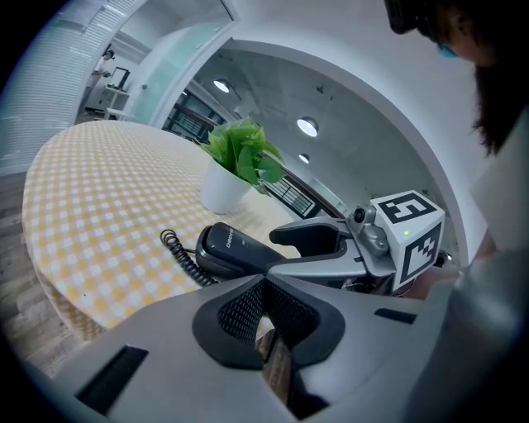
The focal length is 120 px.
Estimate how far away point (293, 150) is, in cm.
515.7
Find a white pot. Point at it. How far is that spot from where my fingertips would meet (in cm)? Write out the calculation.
Where the fingertips would meet: pixel (271, 268), depth ≈ 11.0 cm
White pot: pixel (223, 190), depth ≈ 22.7 cm
Forward = object depth - fingertip depth = 22.7 - 11.0 = 11.7 cm
Right of the fingertips ≈ -8.1 cm
Down from the fingertips ≈ -9.3 cm
Total distance = sqrt(forward^2 + right^2 + down^2) = sqrt(11.7^2 + (-8.1)^2 + (-9.3)^2) = 17.0 cm
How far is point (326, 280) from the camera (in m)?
0.098
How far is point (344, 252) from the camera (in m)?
0.111
